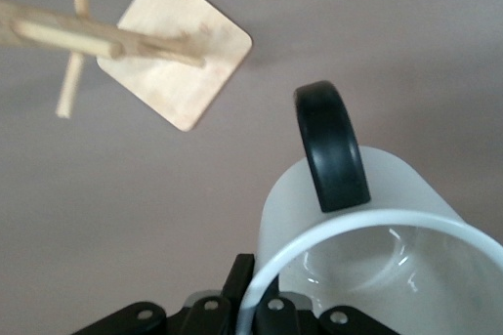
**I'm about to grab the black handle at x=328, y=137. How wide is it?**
1.5 centimeters

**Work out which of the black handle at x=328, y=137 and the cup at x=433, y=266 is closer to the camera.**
The black handle, it seems.

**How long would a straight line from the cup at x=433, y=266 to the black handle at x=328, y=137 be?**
Close to 10.7 centimeters.

